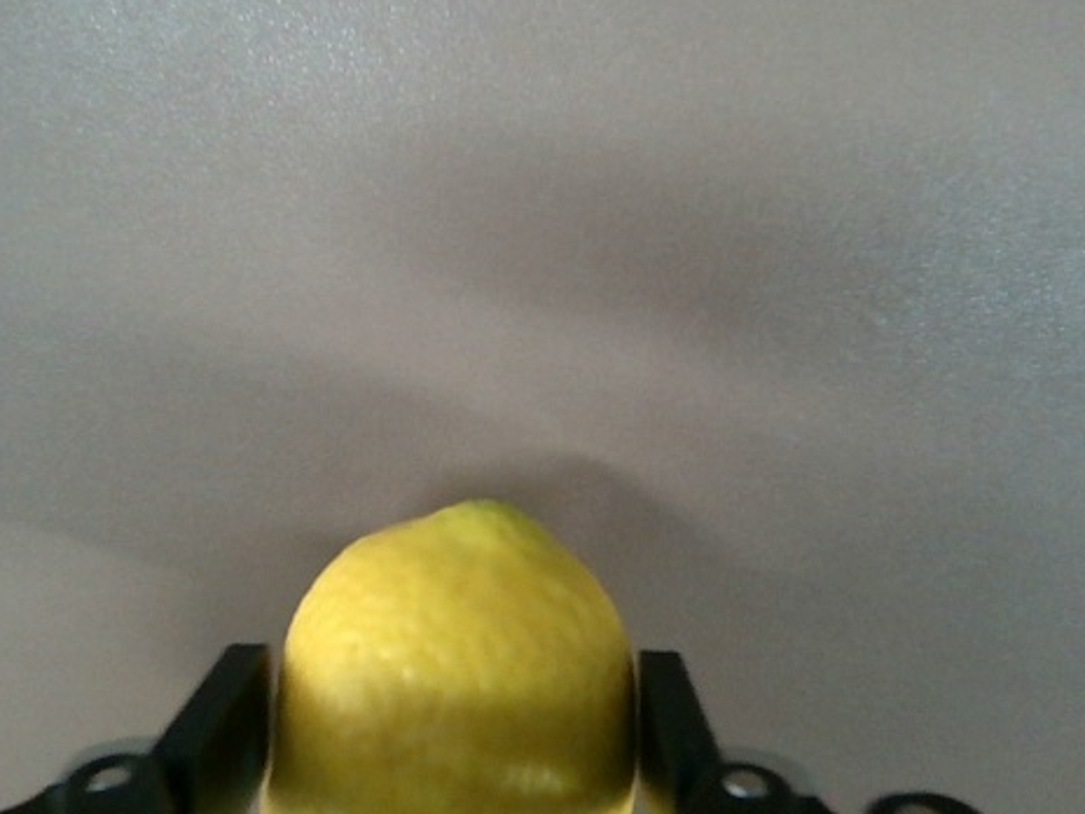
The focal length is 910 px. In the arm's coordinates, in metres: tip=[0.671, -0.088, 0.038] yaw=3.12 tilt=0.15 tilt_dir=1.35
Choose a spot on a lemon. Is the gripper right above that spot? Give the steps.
Lemon: at (452, 770)
Going straight down, the gripper lands at: (453, 715)
Error right in the picture ≈ 0.003 m
Error up in the picture ≈ 0.016 m (measured parallel to the ground, though from here the point appears below the landing spot)
Picture right, in the arm's axes = (cos(yaw), sin(yaw)) = (cos(3.12), sin(3.12)) = (-1.000, 0.022)
Picture up, in the arm's axes = (-sin(yaw), cos(yaw)) = (-0.022, -1.000)
Move = error right · picture right + error up · picture up = 0.003 · (-1.000, 0.022) + 0.016 · (-0.022, -1.000) = (-0.003, -0.016) m
Target = tip + move = (0.671, -0.088) + (-0.003, -0.016) = (0.668, -0.104) m
Length of the move = √((-0.003)² + (-0.016)²) = 0.016 m
Lined up (within 0.02 m)? 0.016 < 0.02, so yes
